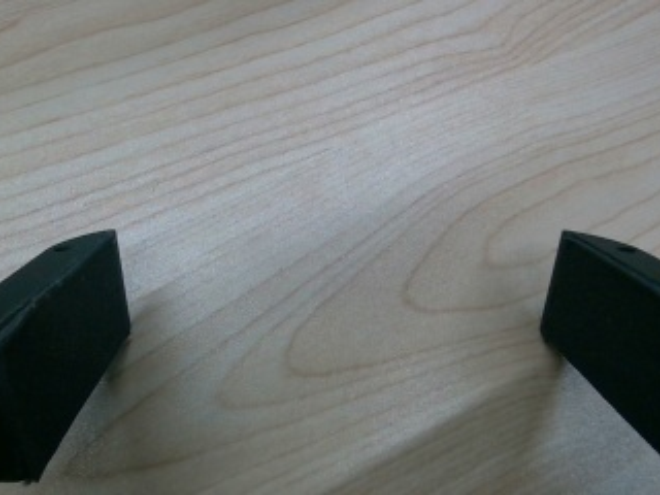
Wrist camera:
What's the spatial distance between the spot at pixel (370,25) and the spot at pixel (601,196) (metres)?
The distance is about 0.083 m.
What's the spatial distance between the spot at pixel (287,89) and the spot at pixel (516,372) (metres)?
The distance is about 0.093 m.
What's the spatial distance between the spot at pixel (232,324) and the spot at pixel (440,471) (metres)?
The distance is about 0.051 m.
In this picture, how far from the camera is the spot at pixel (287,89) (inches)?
The camera is 5.0 in from the spot at pixel (287,89).
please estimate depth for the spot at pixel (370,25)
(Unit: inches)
About 5.6 in from the camera.
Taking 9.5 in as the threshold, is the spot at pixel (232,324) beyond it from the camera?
No
